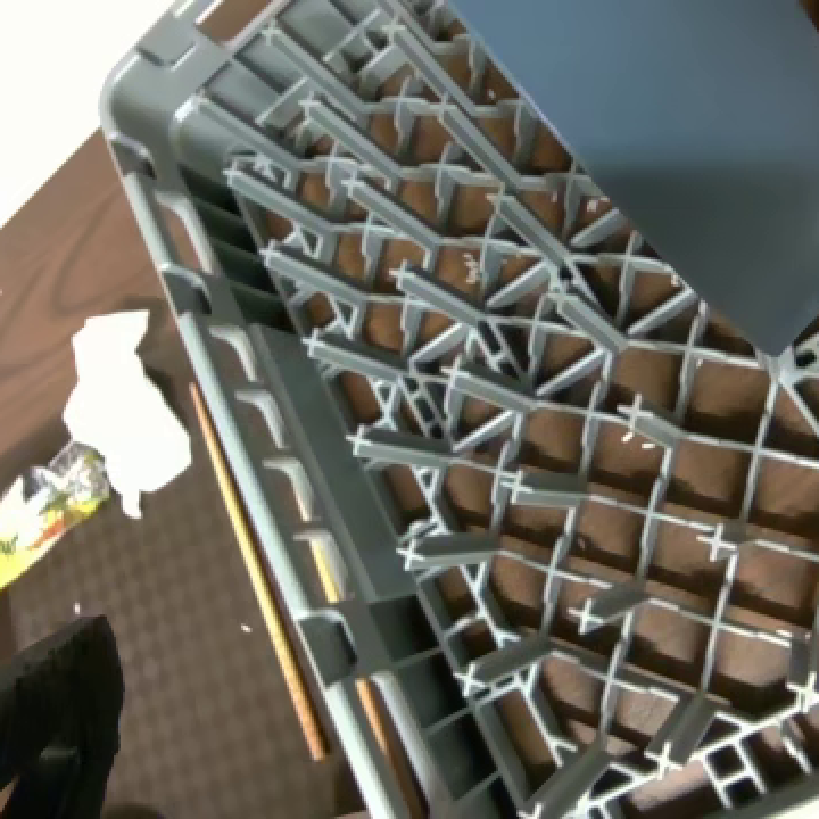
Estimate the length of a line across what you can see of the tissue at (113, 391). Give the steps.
True span ~ 11.9 cm
Edges: (90, 320), (146, 490)
Span in pixels = sqrt((146 - 90)**2 + (490 - 320)**2) = 179 px
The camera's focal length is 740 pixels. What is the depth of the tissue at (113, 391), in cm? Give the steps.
Depth = focal length * true span / span in pixels = 740 * 11.9 / 179 = 49.2 cm
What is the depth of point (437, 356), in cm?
39.9
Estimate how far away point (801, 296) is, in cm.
17.9
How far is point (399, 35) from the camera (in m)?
0.38
